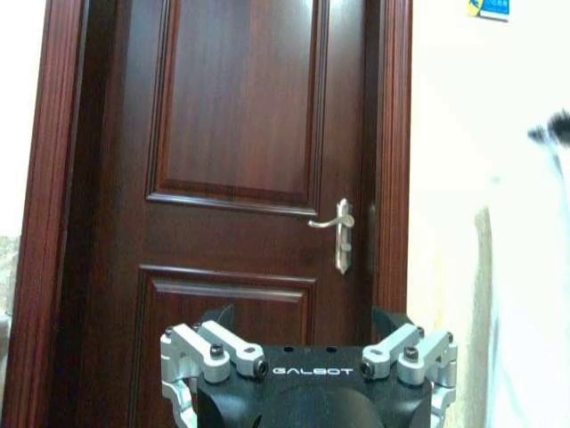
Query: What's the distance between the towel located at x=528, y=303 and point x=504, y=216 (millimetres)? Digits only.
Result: 166
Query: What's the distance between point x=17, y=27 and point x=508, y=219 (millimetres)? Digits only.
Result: 1185
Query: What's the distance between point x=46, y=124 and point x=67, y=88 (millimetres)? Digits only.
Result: 70
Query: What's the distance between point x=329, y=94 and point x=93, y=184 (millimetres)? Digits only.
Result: 622
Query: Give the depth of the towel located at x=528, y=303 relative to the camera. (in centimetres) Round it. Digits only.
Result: 70
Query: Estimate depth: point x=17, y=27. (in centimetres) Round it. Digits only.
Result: 64
